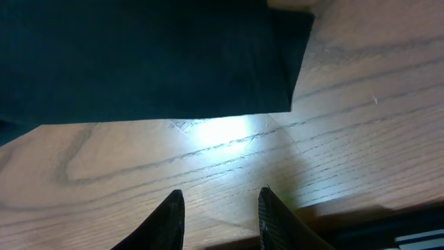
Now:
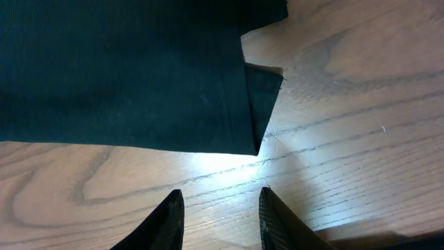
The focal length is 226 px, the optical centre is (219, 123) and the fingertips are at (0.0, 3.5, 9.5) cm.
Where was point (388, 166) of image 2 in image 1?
[378, 139]
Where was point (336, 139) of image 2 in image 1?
[327, 112]
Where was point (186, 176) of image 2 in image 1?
[173, 154]
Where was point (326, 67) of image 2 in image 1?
[318, 33]
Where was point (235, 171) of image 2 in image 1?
[223, 147]
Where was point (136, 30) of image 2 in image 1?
out of view
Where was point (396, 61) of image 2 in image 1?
[391, 27]
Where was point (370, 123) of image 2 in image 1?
[362, 95]
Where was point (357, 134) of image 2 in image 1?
[348, 106]
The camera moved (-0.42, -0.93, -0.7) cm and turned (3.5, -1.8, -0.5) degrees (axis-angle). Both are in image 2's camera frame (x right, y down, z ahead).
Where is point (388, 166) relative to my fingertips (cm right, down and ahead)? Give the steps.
Match in image 1: (378, 139)
Lens distortion: small
Corrected for the turn = (378, 139) rotated by (-3.5, 1.8, 0.5) degrees = (390, 155)
Shift in y = 155 - 166 = -11 px
Pixels from centre = 155 - 123 = 32 px
Depth = (focal length × move down - pixels from centre × move ahead) / shift = (226 × (-0.93) - 32 × (-0.7)) / (-11) = (-210.18 - (-22.4)) / (-11) = -187.78 / (-11) = 17.1 cm
Right of the camera ≈ 13.0 cm
Down from the camera ≈ 3.3 cm
Offset = (right, down, depth) - fingertips = (13.0, 3.3, 17.1) - (0.0, 3.5, 9.5) = (13.0, -0.2, 7.6) cm
Would the fingertips close on that exact spot? no
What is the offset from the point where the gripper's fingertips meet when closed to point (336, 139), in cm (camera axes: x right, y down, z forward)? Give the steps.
Match in image 1: (327, 112)
Lens distortion: small
Corrected for the turn = (327, 112) rotated by (-3.5, 1.8, 0.5) degrees = (336, 127)
Shift in y = 127 - 139 = -12 px
Pixels from centre = 127 - 123 = 4 px
Depth = (focal length × move down - pixels from centre × move ahead) / shift = (226 × (-0.93) - 4 × (-0.7)) / (-12) = (-210.18 - (-2.8)) / (-12) = -207.38 / (-12) = 17.3 cm
Right of the camera = (x - centre x) × depth / focal length = (336 - 219) × 17.3 / 226 = 9.0 cm
Down from the camera = (y - centre y) × depth / focal length = (139 - 123) × 17.3 / 226 = 1.2 cm
Offset = (right, down, depth) - fingertips = (9.0, 1.2, 17.3) - (0.0, 3.5, 9.5) = (9.0, -2.3, 7.8) cm
Would the fingertips close on that exact spot? no
